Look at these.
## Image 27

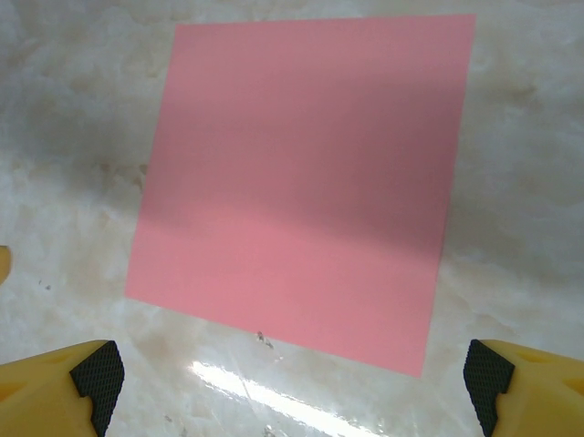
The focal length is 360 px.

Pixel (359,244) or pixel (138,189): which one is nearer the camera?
pixel (359,244)

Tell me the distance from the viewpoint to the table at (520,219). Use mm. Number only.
177

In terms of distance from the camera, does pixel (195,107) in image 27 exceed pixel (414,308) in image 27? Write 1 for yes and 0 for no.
1

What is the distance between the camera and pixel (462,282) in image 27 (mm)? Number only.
183

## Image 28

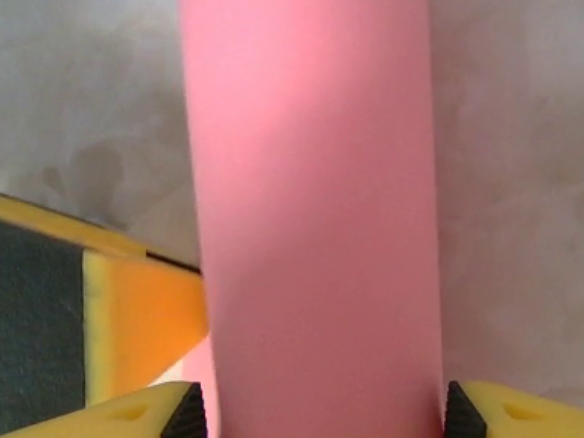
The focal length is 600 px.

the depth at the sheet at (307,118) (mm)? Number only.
84

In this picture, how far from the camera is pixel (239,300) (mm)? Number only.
94

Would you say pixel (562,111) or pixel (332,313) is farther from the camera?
pixel (562,111)

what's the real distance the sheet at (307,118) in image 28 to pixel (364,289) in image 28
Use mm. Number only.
26

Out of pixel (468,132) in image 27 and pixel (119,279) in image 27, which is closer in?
pixel (468,132) in image 27

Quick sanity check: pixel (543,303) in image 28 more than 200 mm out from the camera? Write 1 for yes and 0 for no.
0

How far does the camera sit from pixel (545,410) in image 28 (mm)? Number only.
78

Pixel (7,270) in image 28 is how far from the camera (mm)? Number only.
115

